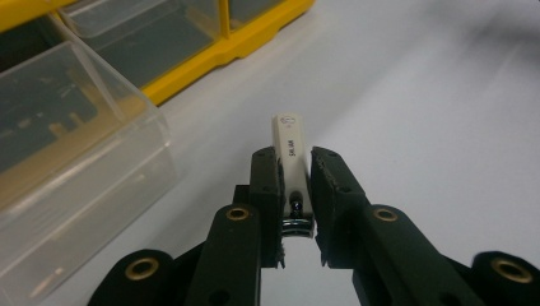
Based on this photo, what's the distance between the nail clipper at x=291, y=167 and the surface at x=447, y=177?
Answer:
7.8 inches
Need the closer of the surface at x=64, y=93 and the nail clipper at x=291, y=167 to the camera.
Answer:
The nail clipper at x=291, y=167
The surface at x=222, y=28 — depth?
Answer:
10.2 inches
Is the surface at x=83, y=291 nearer to the point the photo was taken from than the surface at x=381, y=236?
Answer:
No
Which is nearer in depth, the surface at x=502, y=14 or the surface at x=447, y=177?
Answer:
The surface at x=447, y=177
Tell me the distance from the camera to the surface at x=377, y=61.
Answer:
12.1 inches
Measure the surface at x=83, y=291 to the surface at x=222, y=28, straight line.
Answer:
9.2 inches
